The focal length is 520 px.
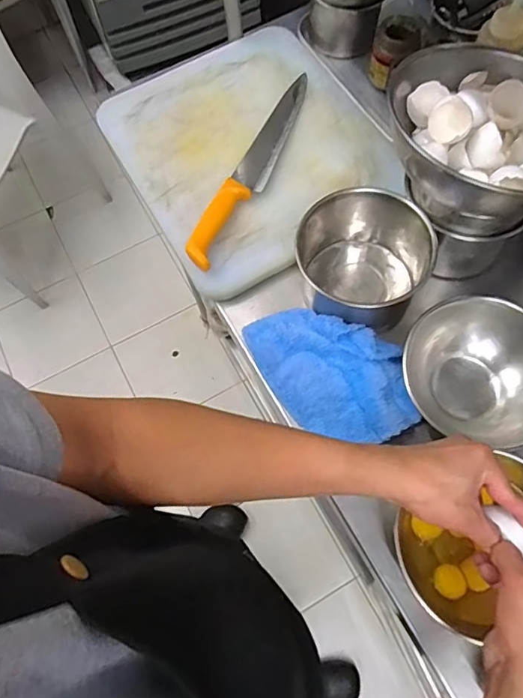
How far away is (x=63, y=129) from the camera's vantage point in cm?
177.6

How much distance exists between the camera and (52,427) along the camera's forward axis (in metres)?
0.302

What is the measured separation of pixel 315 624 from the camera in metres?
1.273

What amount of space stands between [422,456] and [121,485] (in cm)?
23.4

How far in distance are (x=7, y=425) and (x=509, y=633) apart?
1.187 ft

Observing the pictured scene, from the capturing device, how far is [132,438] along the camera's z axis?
1.194 ft

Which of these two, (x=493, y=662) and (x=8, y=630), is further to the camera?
(x=493, y=662)

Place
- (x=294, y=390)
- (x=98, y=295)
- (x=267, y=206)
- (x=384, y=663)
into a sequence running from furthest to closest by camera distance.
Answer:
(x=98, y=295) > (x=384, y=663) > (x=267, y=206) > (x=294, y=390)

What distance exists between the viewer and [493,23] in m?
0.608

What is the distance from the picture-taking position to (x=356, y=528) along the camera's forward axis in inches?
22.57

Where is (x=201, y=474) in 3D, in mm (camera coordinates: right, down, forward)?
(-44, 91, 379)

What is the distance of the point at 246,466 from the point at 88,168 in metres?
1.691

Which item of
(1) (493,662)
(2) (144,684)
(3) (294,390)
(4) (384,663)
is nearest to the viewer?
(2) (144,684)

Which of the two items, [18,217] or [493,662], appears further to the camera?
[18,217]

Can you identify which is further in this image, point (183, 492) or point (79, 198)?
point (79, 198)

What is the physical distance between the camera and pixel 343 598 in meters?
1.273

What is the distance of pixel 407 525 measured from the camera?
53.4 centimetres

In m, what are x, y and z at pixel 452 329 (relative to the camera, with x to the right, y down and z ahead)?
(0.217, -0.022, 0.583)

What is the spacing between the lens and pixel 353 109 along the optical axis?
29.72 inches

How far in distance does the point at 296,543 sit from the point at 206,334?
0.627m

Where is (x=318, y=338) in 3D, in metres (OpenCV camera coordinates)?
(0.069, -0.013, 0.617)

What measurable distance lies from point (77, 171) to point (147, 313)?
62.5cm

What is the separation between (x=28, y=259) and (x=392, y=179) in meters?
1.383
